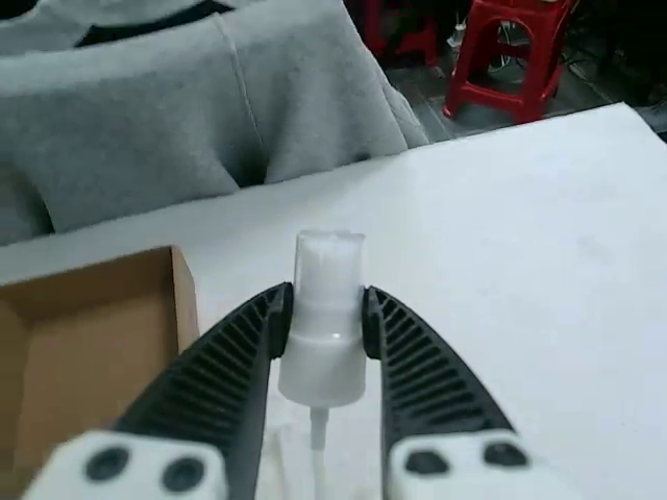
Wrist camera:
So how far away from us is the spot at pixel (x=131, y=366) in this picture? That's 432 millimetres.
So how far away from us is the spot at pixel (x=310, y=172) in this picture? That's 616 millimetres.
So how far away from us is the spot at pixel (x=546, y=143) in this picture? That's 642 millimetres.
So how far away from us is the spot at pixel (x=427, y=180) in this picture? That's 599 millimetres.
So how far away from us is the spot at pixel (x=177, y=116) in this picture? That's 499 millimetres.
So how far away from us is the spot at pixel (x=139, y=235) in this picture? That's 545 millimetres.
